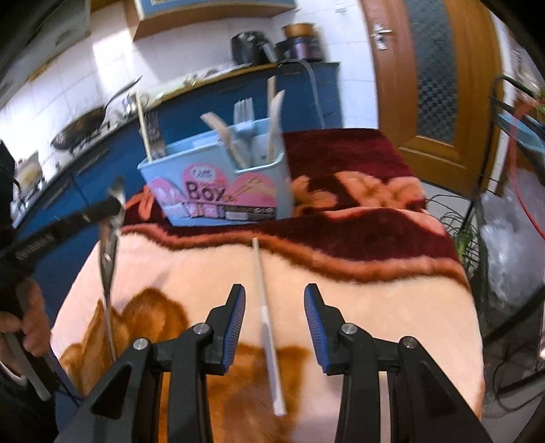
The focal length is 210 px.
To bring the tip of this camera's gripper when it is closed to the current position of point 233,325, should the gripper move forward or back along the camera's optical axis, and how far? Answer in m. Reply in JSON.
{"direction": "back", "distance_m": 0.043}

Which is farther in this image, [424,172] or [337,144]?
[424,172]

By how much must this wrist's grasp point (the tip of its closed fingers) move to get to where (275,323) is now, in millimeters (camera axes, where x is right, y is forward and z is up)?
(1, 28, -33)

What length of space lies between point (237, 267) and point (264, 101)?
3.191 ft

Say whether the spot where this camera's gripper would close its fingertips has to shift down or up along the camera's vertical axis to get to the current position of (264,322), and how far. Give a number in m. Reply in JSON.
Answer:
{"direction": "down", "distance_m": 0.033}

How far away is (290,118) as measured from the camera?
1.037 metres

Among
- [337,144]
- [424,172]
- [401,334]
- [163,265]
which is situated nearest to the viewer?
[401,334]

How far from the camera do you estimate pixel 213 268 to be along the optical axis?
0.214 meters

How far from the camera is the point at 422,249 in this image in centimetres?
16.7

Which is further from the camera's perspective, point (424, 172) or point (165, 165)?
point (424, 172)

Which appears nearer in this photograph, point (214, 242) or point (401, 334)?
point (401, 334)

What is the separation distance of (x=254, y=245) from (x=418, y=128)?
133.5 cm

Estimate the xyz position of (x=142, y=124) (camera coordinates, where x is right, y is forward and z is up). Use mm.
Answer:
(-194, 232, 166)

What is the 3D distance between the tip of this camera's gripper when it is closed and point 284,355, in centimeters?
5.3

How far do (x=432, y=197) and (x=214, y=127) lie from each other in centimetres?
134.7

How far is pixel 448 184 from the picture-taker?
3.199 ft

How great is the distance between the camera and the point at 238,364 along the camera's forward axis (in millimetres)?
138

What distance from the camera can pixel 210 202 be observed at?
0.797 ft

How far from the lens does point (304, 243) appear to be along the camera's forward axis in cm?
20.9

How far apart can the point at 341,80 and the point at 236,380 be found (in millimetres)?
1652

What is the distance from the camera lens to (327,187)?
0.273m

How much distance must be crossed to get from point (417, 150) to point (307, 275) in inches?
53.37

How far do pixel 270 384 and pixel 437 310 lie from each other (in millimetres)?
143

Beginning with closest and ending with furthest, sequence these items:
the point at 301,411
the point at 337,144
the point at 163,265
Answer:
the point at 301,411, the point at 163,265, the point at 337,144

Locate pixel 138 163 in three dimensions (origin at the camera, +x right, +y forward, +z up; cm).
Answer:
(-50.7, 63.6, 27.7)

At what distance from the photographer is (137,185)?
0.670m

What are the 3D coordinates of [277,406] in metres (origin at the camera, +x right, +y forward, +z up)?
(0.003, 0.104, -0.111)
